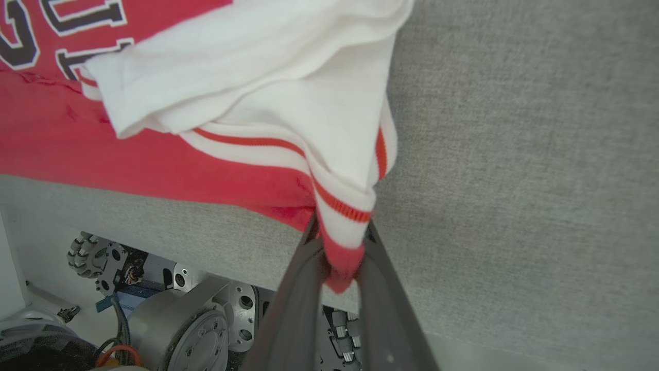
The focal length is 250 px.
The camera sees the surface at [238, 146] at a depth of 11 centimetres.
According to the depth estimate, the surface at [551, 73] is 9 centimetres from the camera.
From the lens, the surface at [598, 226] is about 10 centimetres away.
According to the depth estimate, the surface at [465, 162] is 10 centimetres from the camera.
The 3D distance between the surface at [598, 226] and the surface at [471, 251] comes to 5 centimetres.
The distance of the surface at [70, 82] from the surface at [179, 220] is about 10 centimetres.
